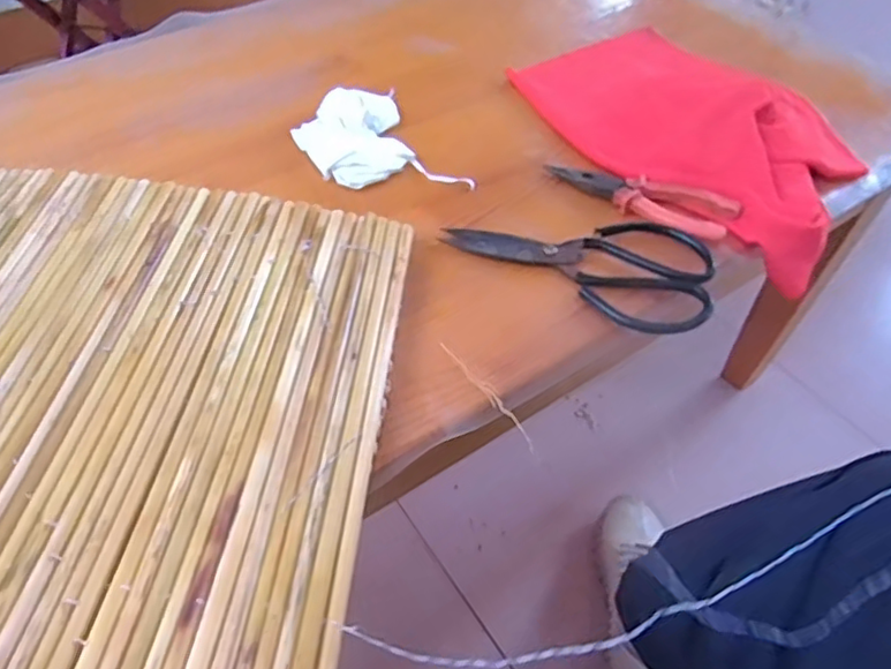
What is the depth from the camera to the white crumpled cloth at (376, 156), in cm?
62.3
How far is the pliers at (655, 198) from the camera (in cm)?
57.2
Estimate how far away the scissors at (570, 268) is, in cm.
54.3
